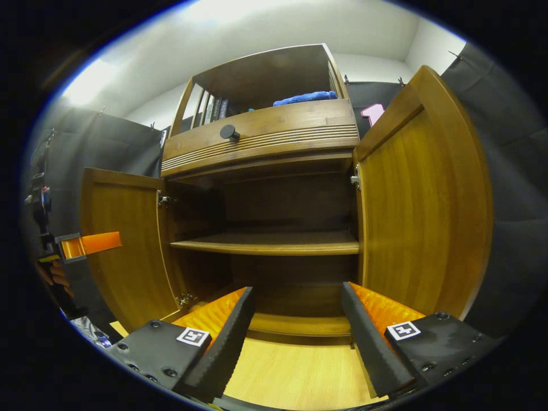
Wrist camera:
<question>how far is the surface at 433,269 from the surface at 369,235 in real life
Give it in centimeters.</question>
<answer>About 19.7 cm.</answer>
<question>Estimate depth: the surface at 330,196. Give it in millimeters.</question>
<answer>About 733 mm.</answer>
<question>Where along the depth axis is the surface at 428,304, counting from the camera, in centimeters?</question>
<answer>About 8.7 cm.</answer>
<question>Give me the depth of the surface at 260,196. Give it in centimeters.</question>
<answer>About 83.4 cm.</answer>
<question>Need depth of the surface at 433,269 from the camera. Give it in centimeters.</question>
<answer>About 9.3 cm.</answer>
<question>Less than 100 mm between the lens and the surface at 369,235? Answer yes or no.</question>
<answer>No.</answer>
